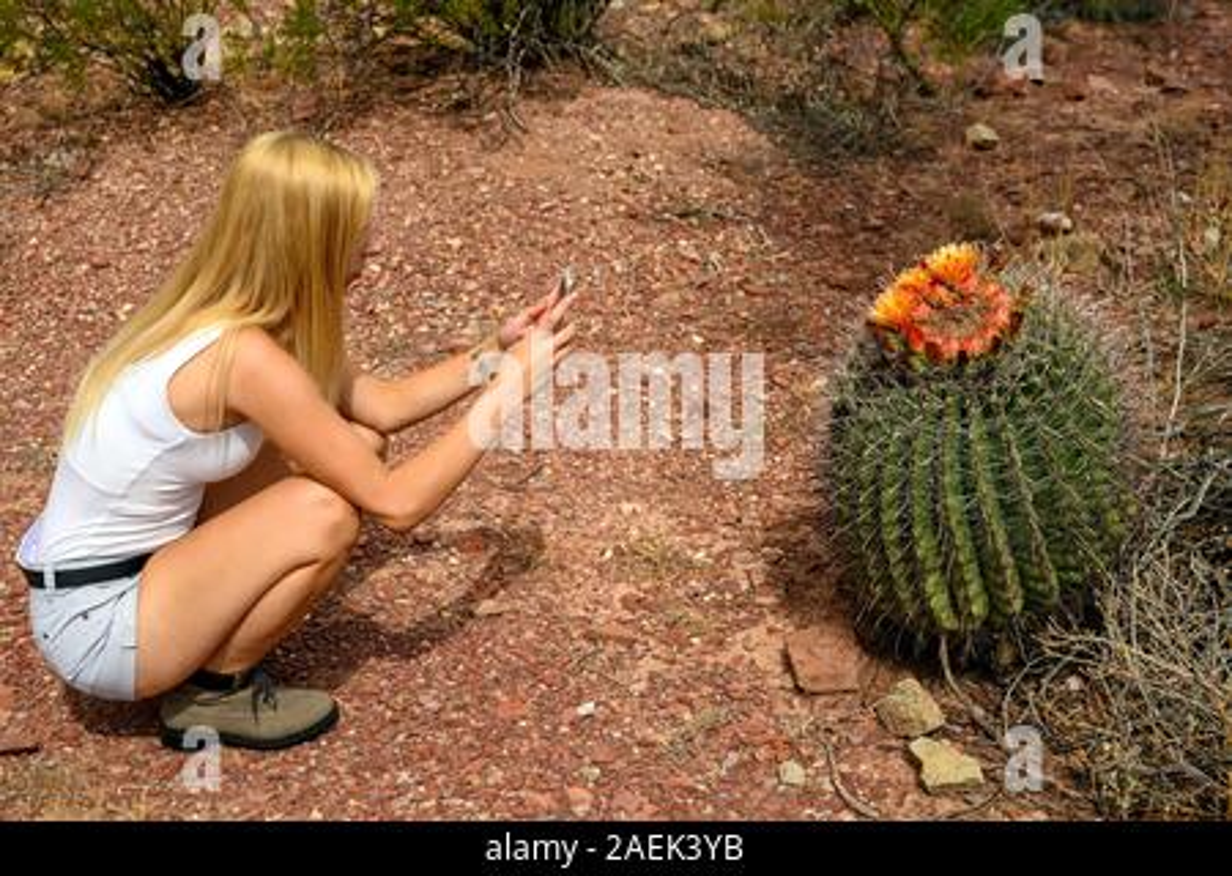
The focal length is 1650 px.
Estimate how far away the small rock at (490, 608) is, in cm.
311.3
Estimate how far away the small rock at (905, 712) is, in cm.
274.0
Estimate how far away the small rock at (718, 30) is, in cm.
525.0
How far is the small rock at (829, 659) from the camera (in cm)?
289.5
